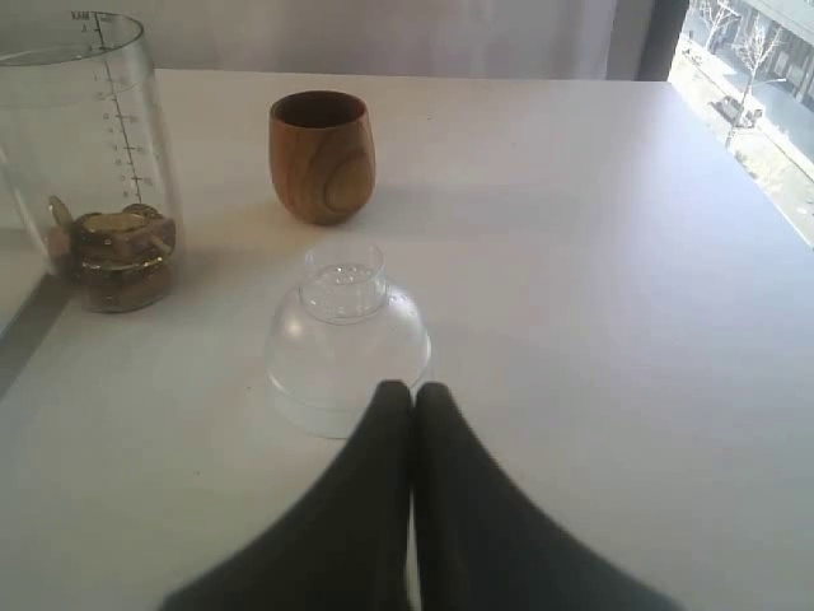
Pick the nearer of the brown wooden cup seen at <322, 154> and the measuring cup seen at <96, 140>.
measuring cup
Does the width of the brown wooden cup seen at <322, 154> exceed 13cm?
no
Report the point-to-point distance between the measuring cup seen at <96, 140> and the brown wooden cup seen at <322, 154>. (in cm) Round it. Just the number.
14
